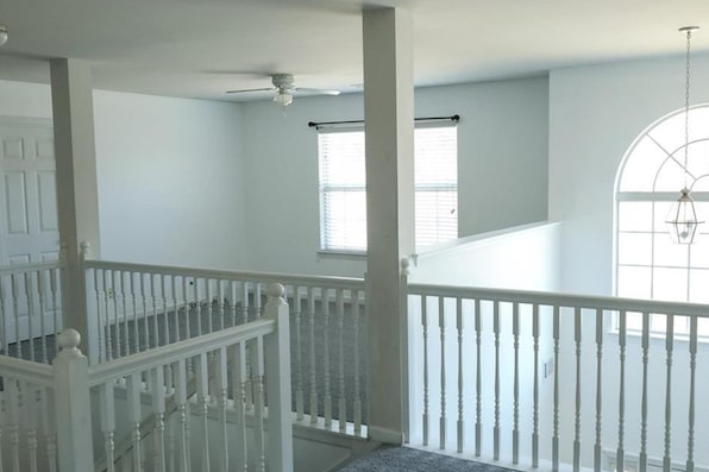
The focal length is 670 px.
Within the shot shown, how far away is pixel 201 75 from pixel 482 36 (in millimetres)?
2605

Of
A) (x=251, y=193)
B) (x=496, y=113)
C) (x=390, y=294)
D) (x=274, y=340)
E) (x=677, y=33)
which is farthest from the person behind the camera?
(x=251, y=193)

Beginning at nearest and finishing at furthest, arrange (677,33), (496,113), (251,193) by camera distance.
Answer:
(677,33) < (496,113) < (251,193)

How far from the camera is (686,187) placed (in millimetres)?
5743

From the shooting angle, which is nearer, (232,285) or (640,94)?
(232,285)

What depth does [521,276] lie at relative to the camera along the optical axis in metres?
5.37

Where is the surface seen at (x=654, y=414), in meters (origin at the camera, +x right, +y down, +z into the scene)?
(2.58, 1.53, 5.76)

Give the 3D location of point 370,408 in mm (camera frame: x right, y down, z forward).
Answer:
(89, 954, 3723)

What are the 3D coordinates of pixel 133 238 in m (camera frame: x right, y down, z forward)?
(-2.28, 0.02, 7.01)

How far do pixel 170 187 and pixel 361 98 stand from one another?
2.32m

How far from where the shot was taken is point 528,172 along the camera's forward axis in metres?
6.63

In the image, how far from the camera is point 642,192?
19.3 ft

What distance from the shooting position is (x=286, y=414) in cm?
275

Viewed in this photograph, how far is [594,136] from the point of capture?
5.92 metres

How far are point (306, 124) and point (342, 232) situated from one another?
4.44 ft

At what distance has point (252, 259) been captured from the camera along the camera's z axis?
333 inches

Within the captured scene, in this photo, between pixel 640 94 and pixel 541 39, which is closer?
pixel 541 39

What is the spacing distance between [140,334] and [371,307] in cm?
311

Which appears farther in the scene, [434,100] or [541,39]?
[434,100]

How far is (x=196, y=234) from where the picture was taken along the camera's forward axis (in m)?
7.75

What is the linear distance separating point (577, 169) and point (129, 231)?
14.6ft

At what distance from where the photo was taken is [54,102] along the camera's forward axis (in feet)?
16.3

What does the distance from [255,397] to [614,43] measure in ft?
12.2
